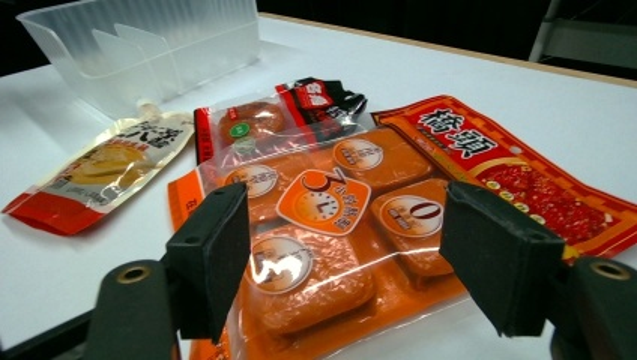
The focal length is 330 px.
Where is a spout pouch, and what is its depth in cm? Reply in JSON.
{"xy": [105, 170], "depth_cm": 25.1}
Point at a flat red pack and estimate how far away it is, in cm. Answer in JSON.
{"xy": [519, 173], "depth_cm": 22.5}
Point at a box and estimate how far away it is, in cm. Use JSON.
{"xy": [150, 45], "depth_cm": 36.1}
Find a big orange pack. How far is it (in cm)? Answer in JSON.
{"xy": [331, 248], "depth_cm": 17.4}
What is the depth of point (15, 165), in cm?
29.7
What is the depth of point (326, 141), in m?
0.253
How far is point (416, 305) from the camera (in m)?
0.157
